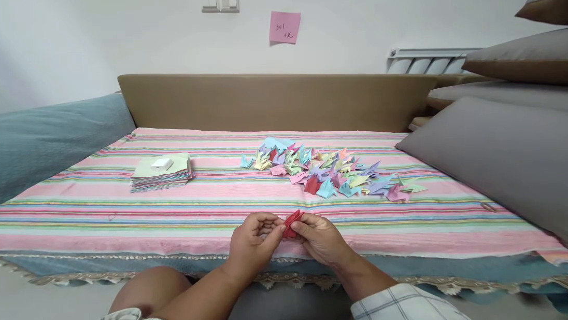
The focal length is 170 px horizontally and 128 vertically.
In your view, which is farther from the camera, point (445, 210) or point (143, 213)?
point (445, 210)

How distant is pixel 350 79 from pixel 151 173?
104.8 centimetres

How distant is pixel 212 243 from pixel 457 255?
49.1cm

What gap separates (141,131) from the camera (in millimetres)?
759

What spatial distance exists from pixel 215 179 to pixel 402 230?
1.554ft

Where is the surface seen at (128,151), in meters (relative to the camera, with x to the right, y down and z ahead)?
(-0.650, -0.047, 0.600)

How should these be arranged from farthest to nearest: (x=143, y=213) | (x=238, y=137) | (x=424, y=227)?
(x=238, y=137) → (x=424, y=227) → (x=143, y=213)

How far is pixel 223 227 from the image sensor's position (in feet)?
1.170

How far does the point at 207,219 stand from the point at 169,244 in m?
0.095

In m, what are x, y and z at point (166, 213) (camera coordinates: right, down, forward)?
(-0.276, 0.166, 0.361)

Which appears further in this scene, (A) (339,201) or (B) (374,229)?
(A) (339,201)

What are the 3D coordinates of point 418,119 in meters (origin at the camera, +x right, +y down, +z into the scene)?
(0.635, -0.263, 0.897)

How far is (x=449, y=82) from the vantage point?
0.906m

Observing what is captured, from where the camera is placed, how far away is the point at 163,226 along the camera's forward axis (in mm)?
337

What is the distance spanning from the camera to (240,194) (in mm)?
437

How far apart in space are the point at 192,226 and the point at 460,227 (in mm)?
583

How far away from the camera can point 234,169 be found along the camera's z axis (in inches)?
21.24

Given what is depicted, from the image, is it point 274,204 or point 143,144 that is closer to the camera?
point 274,204

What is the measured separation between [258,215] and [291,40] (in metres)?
1.052

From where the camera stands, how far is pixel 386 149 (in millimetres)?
768

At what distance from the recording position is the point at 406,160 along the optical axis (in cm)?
68.9

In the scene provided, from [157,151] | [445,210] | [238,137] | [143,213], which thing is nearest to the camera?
[143,213]

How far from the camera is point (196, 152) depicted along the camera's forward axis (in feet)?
2.015
